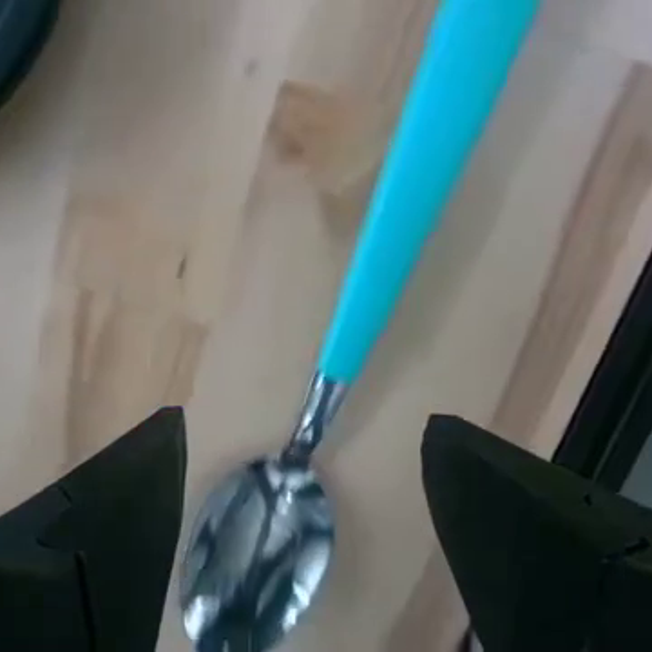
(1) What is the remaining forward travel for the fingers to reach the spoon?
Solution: Depth-wise, along the approach, the spoon lies in front of the fingers by 2.9 centimeters.
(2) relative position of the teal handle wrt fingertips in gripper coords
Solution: Relative to the gripper's fingertips, the teal handle is positioned 3.4 centimeters right, 6.8 centimeters up and 3.6 centimeters forward.
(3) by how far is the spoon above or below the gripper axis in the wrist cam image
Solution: On the wrist cam picture, the spoon is away from where the fingers aim, vertically, by 5.6 centimeters down.
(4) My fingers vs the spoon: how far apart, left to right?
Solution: To be in line with the spoon, the fingertips should slide 0.9 centimeters left.
